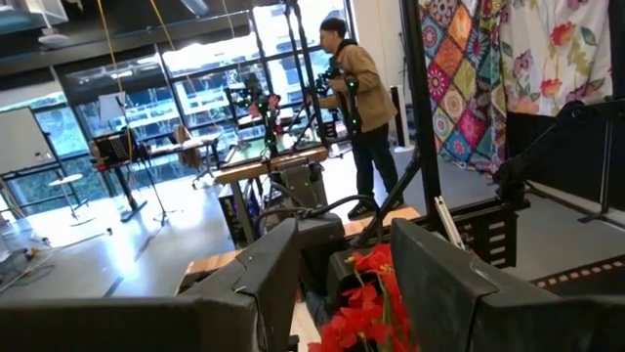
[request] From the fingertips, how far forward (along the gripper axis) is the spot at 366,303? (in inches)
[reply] 4.5 in or so.
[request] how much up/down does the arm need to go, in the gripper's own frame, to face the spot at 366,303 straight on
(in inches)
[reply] Target offset 5.1 in down.
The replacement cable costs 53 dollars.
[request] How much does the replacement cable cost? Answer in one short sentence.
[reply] The replacement cable costs 53 dollars.
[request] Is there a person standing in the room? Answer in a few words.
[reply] Yes, there is.
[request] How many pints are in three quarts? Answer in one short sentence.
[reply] There are six pints in three quarts.
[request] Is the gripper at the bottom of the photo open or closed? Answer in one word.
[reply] Open
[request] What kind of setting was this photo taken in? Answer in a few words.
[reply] An indoor workshop or lab
